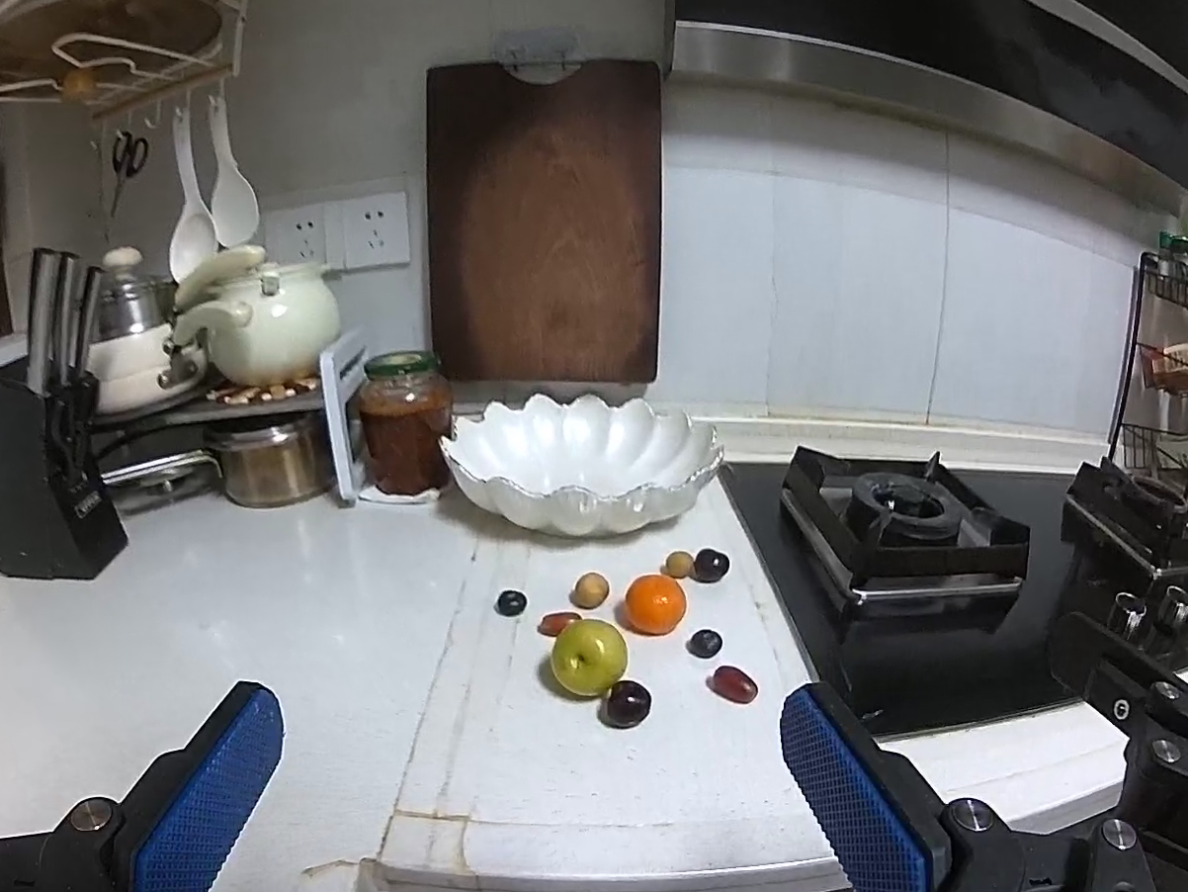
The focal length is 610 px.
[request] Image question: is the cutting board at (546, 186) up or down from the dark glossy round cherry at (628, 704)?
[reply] Up.
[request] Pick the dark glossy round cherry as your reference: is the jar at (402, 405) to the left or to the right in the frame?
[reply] Left.
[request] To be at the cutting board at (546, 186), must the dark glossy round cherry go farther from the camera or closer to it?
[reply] Farther.
